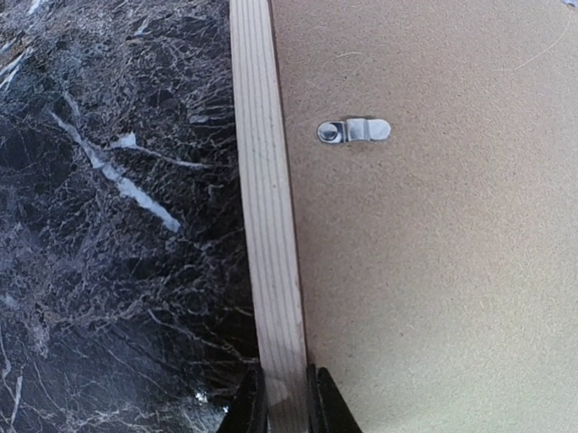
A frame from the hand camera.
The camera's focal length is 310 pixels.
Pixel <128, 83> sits 0.111 meters from the camera.
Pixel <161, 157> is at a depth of 0.110 meters.
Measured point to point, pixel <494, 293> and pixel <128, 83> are 0.173 meters apart.
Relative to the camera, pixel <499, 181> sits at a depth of 0.103 meters.
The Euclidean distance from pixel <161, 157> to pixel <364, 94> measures 0.079 meters.
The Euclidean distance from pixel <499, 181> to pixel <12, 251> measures 0.216 meters.
